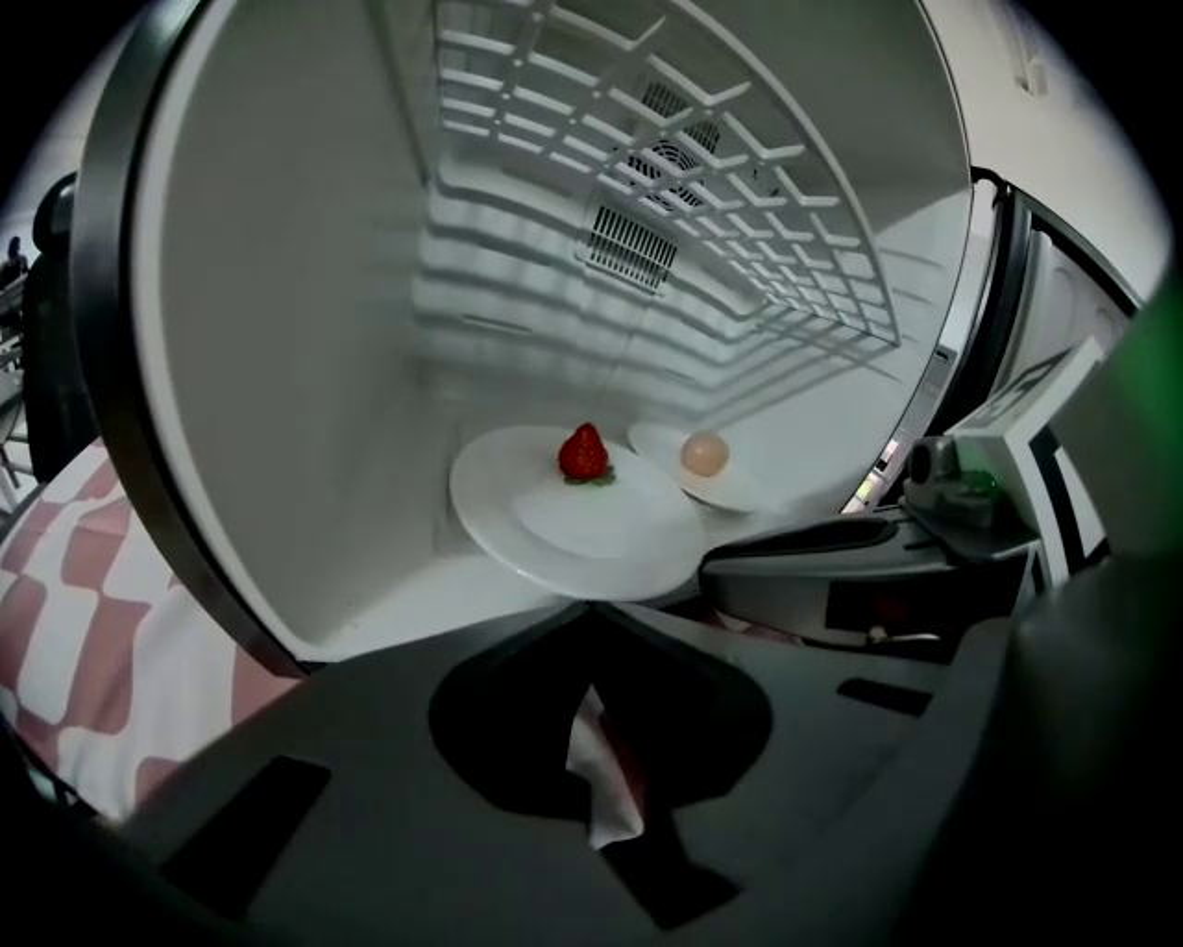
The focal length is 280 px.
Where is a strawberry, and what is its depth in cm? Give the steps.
Position in the image: (581, 455)
Edges: (572, 435), (591, 479)
Apparent size = sqrt((591 - 572)**2 + (479 - 435)**2) = 48 px
Physical size ~ 2.8 cm
Distance from the camera = focal length * physical size / apparent size = 280 * 2.8 / 48 = 16.3 cm
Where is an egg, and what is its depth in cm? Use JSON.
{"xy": [705, 452], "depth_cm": 24.9}
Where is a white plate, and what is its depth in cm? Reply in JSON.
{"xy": [625, 541], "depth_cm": 14.8}
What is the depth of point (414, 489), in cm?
13.2
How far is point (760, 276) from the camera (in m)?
0.205
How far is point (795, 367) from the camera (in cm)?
24.7
